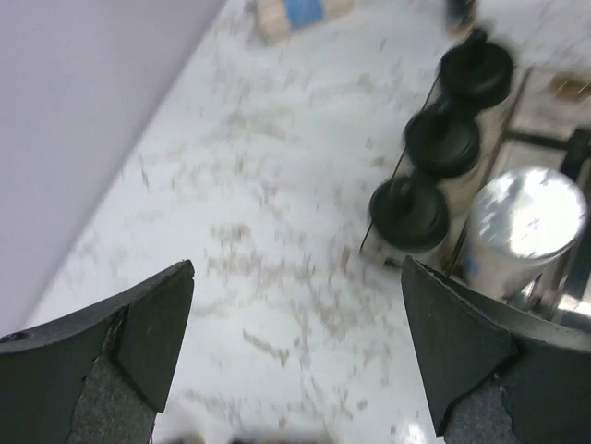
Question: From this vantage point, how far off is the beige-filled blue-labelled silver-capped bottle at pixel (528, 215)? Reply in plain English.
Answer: The beige-filled blue-labelled silver-capped bottle at pixel (528, 215) is at a depth of 0.209 m.

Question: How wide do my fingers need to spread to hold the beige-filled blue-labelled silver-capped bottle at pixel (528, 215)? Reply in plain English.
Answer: A grasp on the beige-filled blue-labelled silver-capped bottle at pixel (528, 215) requires a jaw opening of about 0.058 m.

